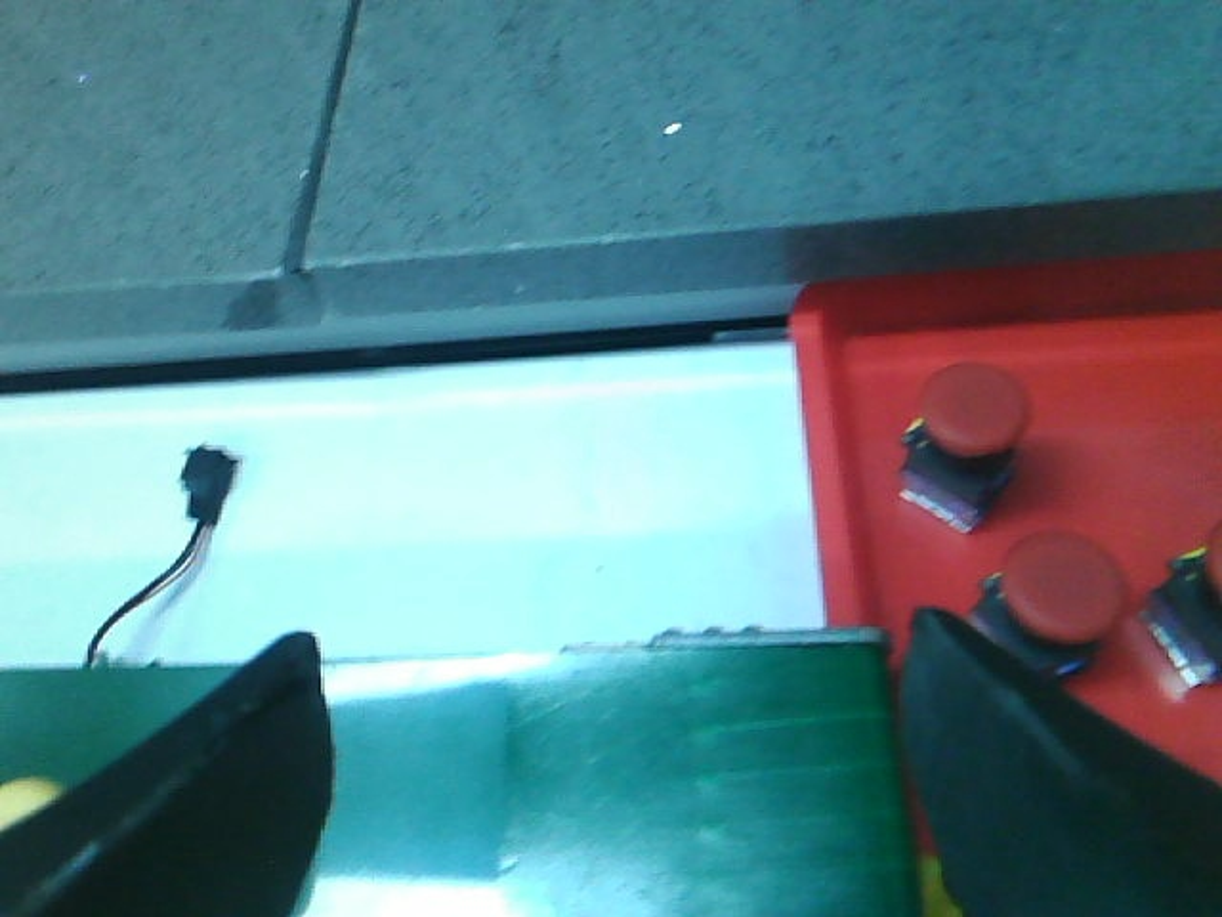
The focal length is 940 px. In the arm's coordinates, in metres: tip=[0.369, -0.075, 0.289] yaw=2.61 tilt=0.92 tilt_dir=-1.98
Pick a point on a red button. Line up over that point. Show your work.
Red button: pixel (1062, 583)
Going straight down, the gripper lands at: (733, 891)
Gap right in the picture ≈ 0.113 m
Gap up in the picture ≈ 0.085 m
Picture right, in the arm's axes = (cos(yaw), sin(yaw)) = (cos(2.61), sin(2.61)) = (-0.862, 0.507)
Picture up, in the arm's axes = (-sin(yaw), cos(yaw)) = (-0.507, -0.862)
Move = gap right × picture right + gap up × picture up = 0.113 × (-0.862, 0.507) + 0.085 × (-0.507, -0.862) = (-0.141, -0.016) m
New position = tip + move = (0.369, -0.075) + (-0.141, -0.016) = (0.228, -0.091) m
Length of the move = √((-0.141)² + (-0.016)²) = 0.142 m
Lined up before the move (within 0.02 m)? 0.142 ≥ 0.02, so no
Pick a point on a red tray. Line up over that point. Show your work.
Red tray: pixel (1114, 342)
Going straight down, the gripper lands at: (733, 891)
Gap right in the picture ≈ 0.183 m
Gap up in the picture ≈ 0.223 m
Picture right, in the arm's axes = (cos(yaw), sin(yaw)) = (cos(2.61), sin(2.61)) = (-0.862, 0.507)
Picture up, in the arm's axes = (-sin(yaw), cos(yaw)) = (-0.507, -0.862)
Move = gap right × picture right + gap up × picture up = 0.183 × (-0.862, 0.507) + 0.223 × (-0.507, -0.862) = (-0.271, -0.099) m
New position = tip + move = (0.369, -0.075) + (-0.271, -0.099) = (0.098, -0.174) m
Length of the move = √((-0.271)² + (-0.099)²) = 0.289 m
Lined up before the move (within 0.02 m)? 0.289 ≥ 0.02, so no
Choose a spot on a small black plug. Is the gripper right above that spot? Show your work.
Small black plug: pixel (210, 469)
Going straight down, the gripper lands at: (733, 891)
Gap right in the picture ≈ -0.242 m
Gap up in the picture ≈ 0.199 m
Picture right, in the arm's axes = (cos(yaw), sin(yaw)) = (cos(2.61), sin(2.61)) = (-0.862, 0.507)
Picture up, in the arm's axes = (-sin(yaw), cos(yaw)) = (-0.507, -0.862)
Move = gap right × picture right + gap up × picture up = -0.242 × (-0.862, 0.507) + 0.199 × (-0.507, -0.862) = (0.108, -0.294) m
New position = tip + move = (0.369, -0.075) + (0.108, -0.294) = (0.477, -0.369) m
Length of the move = √(0.108² + (-0.294)²) = 0.313 m
Lined up (within 0.02 m)? 0.313 ≥ 0.02, so no
